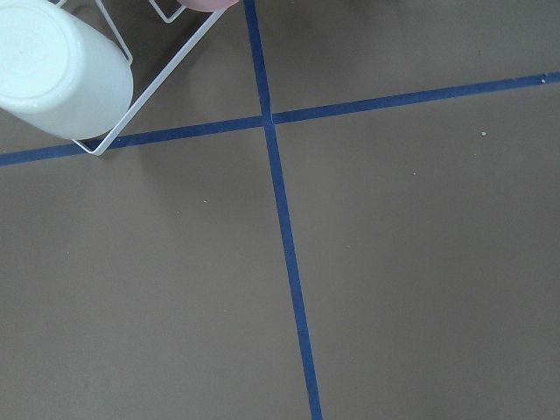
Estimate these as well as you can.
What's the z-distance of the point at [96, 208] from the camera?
14.7 inches.

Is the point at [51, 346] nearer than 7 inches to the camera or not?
No.

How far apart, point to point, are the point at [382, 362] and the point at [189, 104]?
12.0 inches.

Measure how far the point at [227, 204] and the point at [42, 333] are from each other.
8.1 inches.

